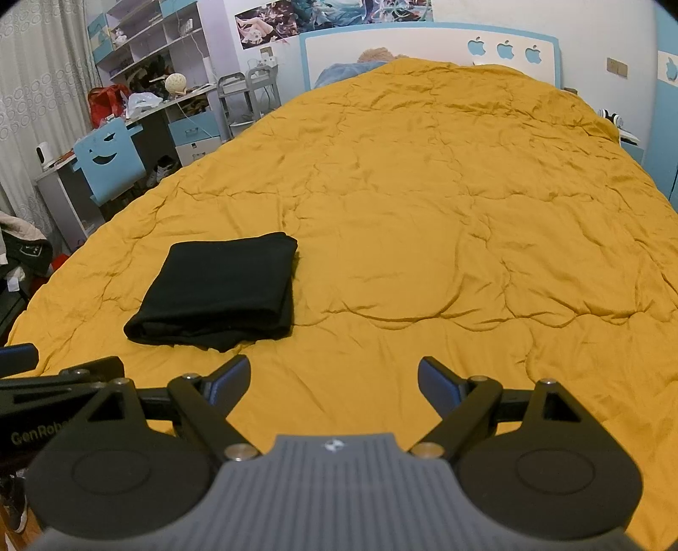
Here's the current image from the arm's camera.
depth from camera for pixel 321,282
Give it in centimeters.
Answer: 45.1 cm
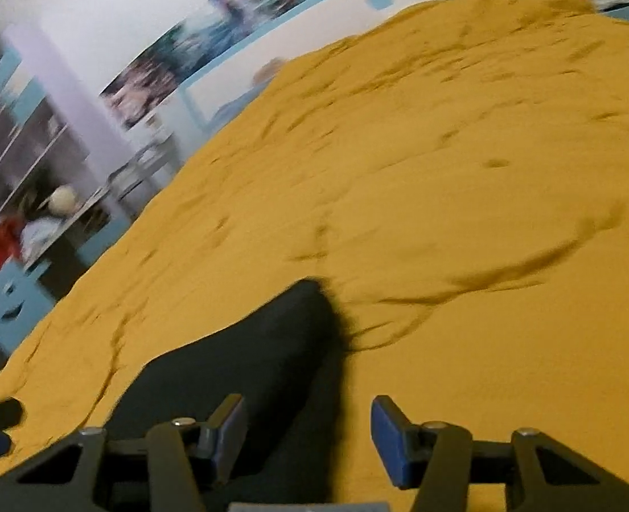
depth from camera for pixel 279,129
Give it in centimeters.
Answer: 127.7 cm
